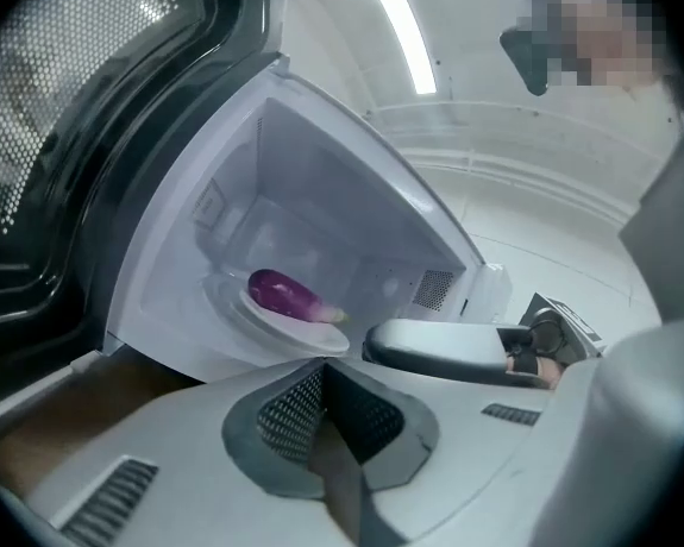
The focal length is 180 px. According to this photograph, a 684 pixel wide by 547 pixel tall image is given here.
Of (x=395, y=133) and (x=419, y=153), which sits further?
(x=395, y=133)

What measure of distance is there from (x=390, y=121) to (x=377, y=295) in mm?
2937

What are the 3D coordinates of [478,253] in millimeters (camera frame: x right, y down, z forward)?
(188, -25, 215)

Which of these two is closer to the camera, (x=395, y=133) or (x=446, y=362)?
(x=446, y=362)

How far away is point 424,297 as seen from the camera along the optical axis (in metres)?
0.245

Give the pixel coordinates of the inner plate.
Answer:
[305, 333]

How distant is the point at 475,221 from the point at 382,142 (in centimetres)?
233.2

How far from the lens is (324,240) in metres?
0.386

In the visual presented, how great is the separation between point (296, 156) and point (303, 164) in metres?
0.013

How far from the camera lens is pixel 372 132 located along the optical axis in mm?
124

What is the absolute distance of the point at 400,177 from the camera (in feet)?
0.473

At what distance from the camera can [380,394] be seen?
0.065 m

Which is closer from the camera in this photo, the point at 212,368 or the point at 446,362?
the point at 446,362

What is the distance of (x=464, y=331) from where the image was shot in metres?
0.088

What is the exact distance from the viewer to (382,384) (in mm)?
72

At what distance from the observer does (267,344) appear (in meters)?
0.141

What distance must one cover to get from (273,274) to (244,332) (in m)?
0.085

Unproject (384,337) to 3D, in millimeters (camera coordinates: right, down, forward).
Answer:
(24, 36, 98)
